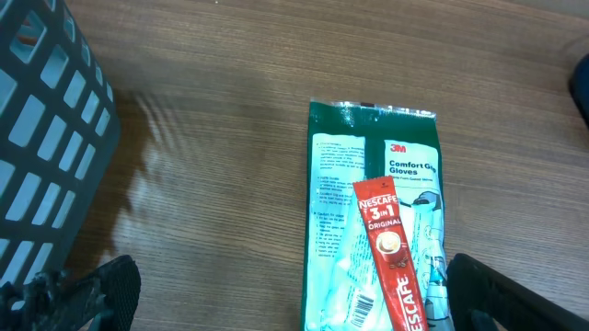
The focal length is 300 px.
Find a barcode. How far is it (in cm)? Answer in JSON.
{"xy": [361, 311], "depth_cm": 22.0}
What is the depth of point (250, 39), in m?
0.34
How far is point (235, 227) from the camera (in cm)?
26.6
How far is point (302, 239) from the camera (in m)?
0.27
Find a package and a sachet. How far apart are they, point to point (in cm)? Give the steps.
Package: at (368, 184), depth ≈ 23.9 cm
Sachet: at (391, 248), depth ≈ 22.1 cm
Gap in the image plane ≈ 4.8 cm
Depth gap = 23.9 - 22.1 = 1.8 cm
Total distance = sqrt(gap in the image plane^2 + depth gap^2) = sqrt(4.8^2 + 1.8^2) = 5.1 cm
